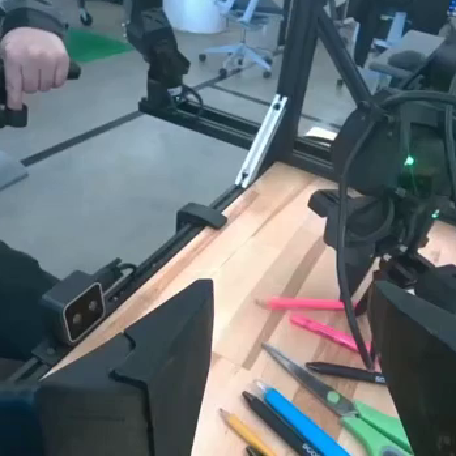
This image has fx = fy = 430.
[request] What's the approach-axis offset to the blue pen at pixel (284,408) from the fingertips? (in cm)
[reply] Around 17.3cm forward.
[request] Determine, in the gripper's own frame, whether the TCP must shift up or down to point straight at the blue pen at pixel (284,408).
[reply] It's down in the gripper's frame.
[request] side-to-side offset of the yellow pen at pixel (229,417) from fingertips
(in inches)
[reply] It's 1.1in left.
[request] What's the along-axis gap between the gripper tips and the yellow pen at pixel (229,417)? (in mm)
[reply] 167mm forward.
